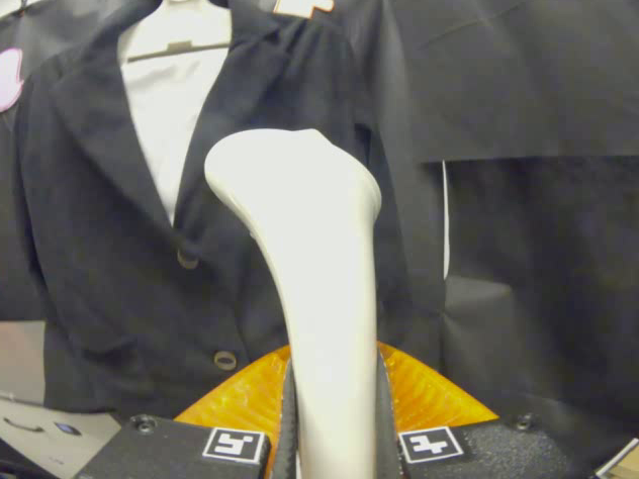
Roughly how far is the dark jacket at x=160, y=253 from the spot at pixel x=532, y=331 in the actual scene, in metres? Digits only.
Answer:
0.822
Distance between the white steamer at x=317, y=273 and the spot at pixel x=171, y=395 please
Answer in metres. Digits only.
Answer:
0.321
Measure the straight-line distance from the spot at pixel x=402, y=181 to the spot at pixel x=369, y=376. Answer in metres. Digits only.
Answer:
0.857
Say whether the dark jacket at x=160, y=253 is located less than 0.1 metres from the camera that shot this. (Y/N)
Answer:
N.
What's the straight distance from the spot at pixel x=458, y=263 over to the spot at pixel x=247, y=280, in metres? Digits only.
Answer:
0.726
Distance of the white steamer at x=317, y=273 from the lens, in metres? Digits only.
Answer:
0.123
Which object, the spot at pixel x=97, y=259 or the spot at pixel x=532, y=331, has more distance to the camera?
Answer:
spot at pixel x=532, y=331
